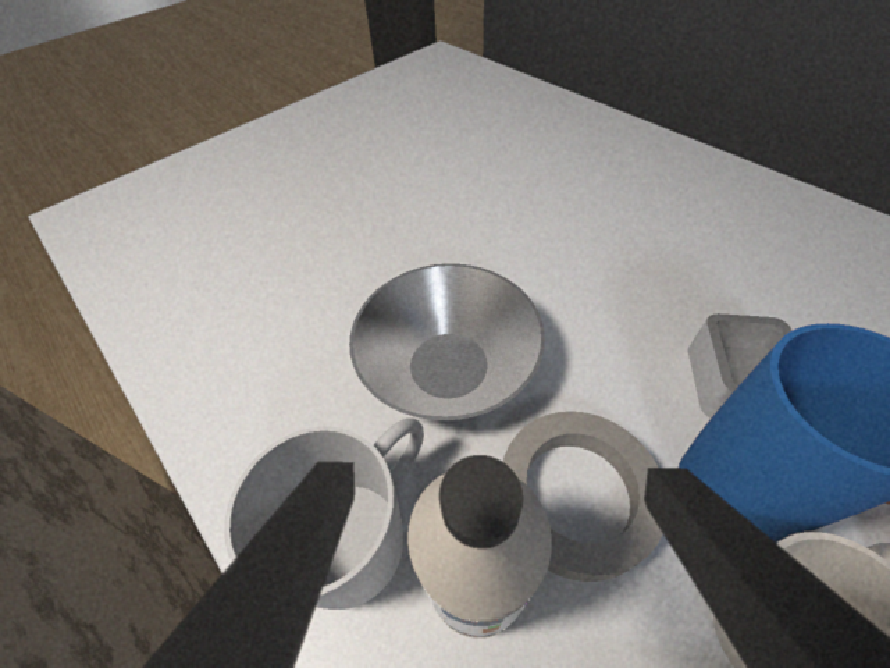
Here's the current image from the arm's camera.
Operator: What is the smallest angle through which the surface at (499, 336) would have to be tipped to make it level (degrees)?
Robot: 49°
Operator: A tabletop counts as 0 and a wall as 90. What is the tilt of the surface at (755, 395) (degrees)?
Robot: 90°
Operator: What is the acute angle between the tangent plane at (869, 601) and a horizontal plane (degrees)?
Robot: 86°
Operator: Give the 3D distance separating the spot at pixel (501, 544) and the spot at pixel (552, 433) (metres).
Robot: 0.177m
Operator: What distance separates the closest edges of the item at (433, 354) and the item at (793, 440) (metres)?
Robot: 0.116m
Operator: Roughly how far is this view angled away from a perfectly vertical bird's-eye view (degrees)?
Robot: 37°
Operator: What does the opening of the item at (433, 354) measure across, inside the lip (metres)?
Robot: 0.150m
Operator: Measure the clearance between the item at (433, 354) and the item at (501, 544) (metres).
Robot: 0.060m
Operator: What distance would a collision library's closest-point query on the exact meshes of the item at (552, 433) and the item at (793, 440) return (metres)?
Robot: 0.018m
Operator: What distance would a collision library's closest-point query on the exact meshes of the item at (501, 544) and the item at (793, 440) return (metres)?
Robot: 0.122m
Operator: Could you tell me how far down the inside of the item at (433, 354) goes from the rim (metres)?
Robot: 0.048m
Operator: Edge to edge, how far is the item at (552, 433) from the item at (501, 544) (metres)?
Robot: 0.004m
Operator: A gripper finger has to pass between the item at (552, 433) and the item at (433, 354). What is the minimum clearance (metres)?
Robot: 0.028m
